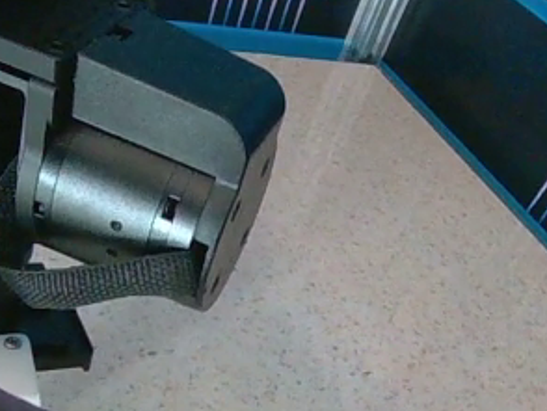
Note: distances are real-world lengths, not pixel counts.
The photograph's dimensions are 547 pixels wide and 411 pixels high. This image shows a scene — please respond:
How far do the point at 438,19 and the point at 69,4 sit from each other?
72.5 cm

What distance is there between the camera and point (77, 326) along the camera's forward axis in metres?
0.278

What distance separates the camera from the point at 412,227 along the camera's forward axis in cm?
62.8

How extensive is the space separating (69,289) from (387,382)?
1.031 feet

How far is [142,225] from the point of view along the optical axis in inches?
7.66

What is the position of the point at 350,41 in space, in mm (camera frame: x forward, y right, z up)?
(949, 96, 203)

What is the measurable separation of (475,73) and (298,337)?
0.457m

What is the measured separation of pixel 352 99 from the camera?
799mm

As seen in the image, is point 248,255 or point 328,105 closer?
point 248,255

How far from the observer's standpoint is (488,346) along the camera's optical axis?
53.0 cm

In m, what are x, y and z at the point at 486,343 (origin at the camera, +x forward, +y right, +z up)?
(0.533, 0.157, -0.102)

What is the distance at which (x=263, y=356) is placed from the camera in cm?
45.1

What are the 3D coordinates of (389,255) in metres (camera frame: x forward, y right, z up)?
(0.584, 0.092, -0.041)

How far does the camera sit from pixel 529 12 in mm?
755

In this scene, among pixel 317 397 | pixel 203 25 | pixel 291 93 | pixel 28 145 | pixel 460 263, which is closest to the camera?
pixel 28 145

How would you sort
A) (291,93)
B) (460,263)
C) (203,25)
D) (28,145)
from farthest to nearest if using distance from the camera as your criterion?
(203,25) > (291,93) > (460,263) > (28,145)

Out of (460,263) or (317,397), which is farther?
(460,263)

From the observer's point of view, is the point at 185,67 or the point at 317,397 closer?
the point at 185,67

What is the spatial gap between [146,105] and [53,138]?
0.028 metres

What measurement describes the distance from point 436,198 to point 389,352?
232 millimetres

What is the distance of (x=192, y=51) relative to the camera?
0.675 feet

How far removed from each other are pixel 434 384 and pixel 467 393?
0.024 meters

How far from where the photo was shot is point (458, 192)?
0.705 m
